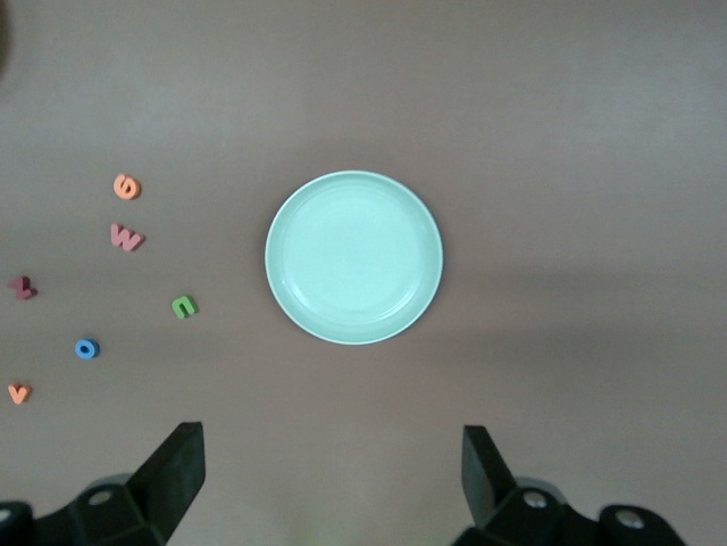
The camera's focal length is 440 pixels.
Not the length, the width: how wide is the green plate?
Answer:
20 centimetres.
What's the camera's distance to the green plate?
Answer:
51 centimetres.
